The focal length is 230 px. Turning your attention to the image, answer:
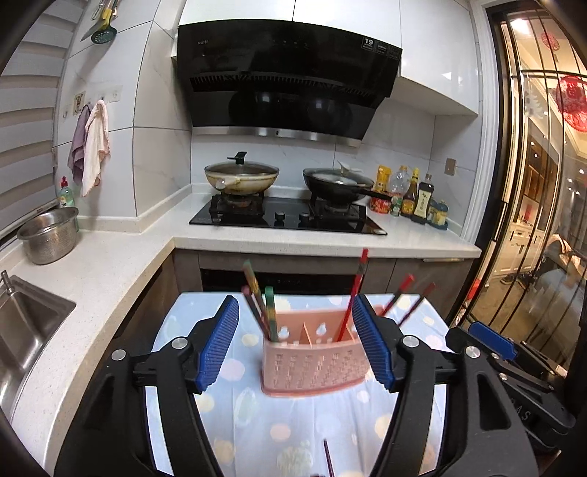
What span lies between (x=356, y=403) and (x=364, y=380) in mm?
55

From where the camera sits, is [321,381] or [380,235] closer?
[321,381]

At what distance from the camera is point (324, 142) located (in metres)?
1.144

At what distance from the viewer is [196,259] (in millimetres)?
712

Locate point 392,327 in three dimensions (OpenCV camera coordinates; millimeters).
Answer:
(43, 39, 87)

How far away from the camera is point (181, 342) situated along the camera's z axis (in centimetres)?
7.5

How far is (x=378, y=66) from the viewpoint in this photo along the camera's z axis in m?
0.662

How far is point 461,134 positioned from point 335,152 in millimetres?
769

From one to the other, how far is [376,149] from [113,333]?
1405 millimetres

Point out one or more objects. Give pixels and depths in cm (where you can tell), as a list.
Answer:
- pink slotted caddy [312, 361]: 26.7 cm
- tabletop [257, 422]: 25.1 cm
- green chopsticks [270, 312]: 20.1 cm
- red chopstick [354, 290]

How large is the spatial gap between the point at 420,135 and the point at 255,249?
123.8 cm

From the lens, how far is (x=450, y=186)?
105.2 cm

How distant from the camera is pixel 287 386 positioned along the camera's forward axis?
295mm

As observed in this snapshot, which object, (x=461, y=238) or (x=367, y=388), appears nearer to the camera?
(x=367, y=388)

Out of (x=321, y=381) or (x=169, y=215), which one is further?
(x=169, y=215)

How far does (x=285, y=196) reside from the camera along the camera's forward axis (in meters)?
1.233

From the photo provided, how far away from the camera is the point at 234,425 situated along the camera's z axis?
0.239 metres

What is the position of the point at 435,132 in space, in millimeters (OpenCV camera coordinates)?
(917, -685, 1135)
